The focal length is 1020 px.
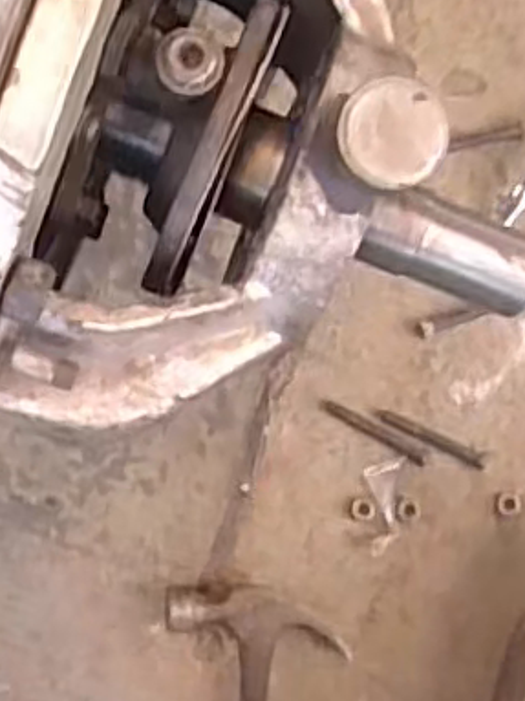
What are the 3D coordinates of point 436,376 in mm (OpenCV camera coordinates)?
(131, 20, 779)

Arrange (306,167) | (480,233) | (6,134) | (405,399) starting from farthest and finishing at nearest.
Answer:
(405,399) > (480,233) > (306,167) > (6,134)

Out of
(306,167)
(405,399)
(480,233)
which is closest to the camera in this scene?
(306,167)

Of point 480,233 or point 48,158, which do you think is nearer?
point 48,158

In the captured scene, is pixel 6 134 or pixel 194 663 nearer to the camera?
pixel 6 134

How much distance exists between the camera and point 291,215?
448mm

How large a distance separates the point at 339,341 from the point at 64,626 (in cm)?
28.8

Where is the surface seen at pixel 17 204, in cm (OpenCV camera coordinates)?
(-8.8, -5.3, 36.1)

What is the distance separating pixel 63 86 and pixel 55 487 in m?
0.417

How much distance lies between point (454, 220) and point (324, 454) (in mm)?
280

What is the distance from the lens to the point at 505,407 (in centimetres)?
78.6

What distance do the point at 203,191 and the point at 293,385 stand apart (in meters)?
0.318

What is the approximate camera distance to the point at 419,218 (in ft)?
1.687

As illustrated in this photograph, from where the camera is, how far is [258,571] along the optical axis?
737 mm

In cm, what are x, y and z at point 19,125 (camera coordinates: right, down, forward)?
(-8.5, -7.9, 35.1)

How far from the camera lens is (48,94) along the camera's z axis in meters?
0.350

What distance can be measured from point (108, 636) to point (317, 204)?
398 mm

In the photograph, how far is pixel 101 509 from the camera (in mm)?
719

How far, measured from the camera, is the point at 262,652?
712 mm

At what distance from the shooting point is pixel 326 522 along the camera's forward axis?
0.750 m

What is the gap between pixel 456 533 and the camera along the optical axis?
0.765m

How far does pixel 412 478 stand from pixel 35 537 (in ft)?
0.917
